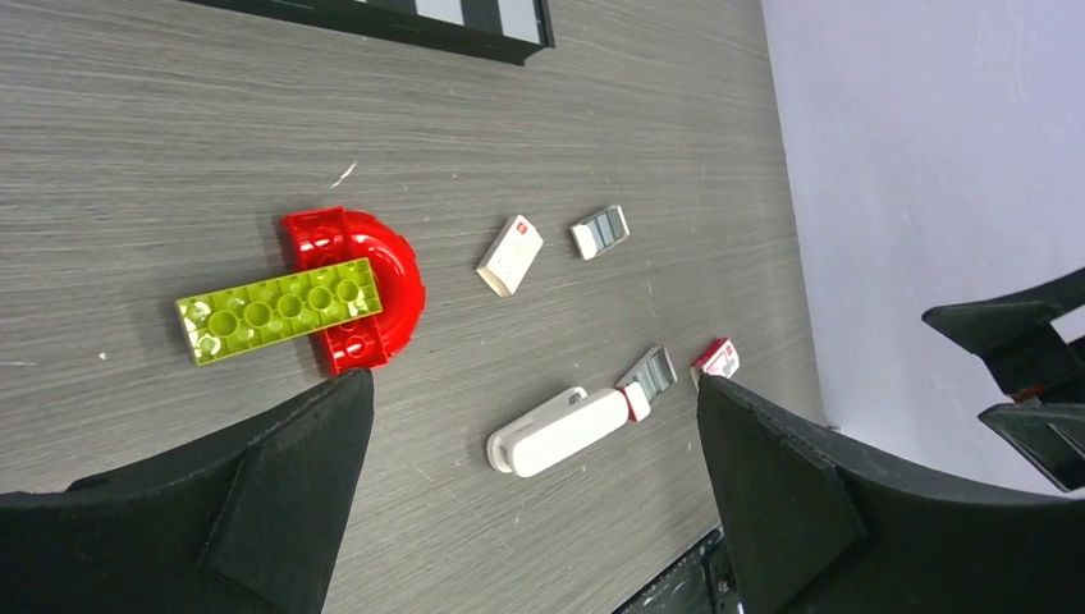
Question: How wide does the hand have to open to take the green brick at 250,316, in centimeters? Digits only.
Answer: 3.1

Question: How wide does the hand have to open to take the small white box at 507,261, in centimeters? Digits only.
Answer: 3.2

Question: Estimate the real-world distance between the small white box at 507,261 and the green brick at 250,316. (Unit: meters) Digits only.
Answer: 0.181

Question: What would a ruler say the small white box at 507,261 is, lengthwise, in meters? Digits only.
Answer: 0.058

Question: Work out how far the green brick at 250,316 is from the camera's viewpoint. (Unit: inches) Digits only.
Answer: 10.7

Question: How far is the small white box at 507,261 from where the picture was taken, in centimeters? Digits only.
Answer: 40.2

